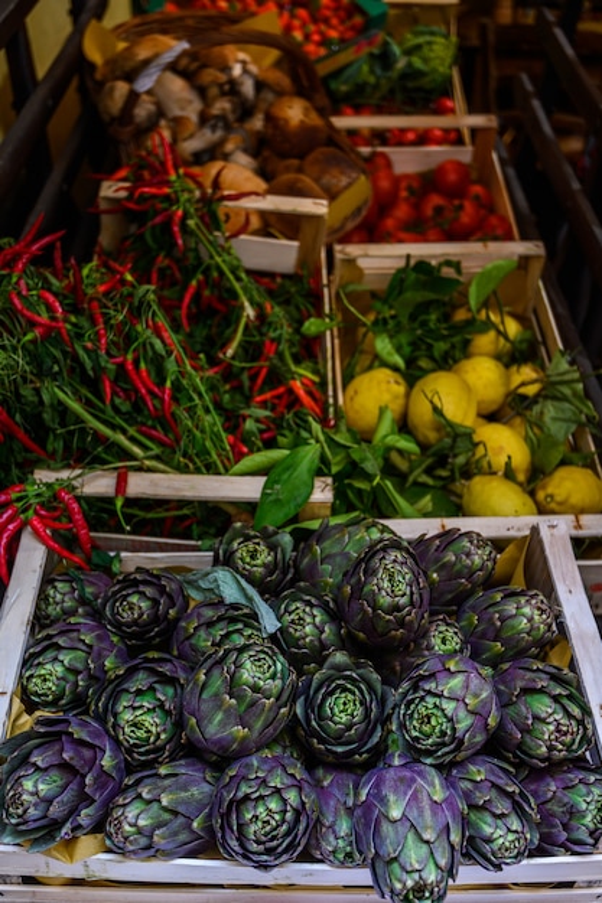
If I'm looking through this camera, how far away is the green leaf located at [288, 486]?
a: 238cm
b: 162cm
c: 111cm
d: 75cm
c: 111cm
In terms of distance to the camera, which is greater: the yellow lemon located at [442, 401] or the red chili pepper located at [77, 520]?
a: the red chili pepper
b: the yellow lemon
b: the yellow lemon
Would point [537, 416] be farther from the viewpoint than the artichoke located at [263, 809]?
a: Yes
b: No
a: Yes
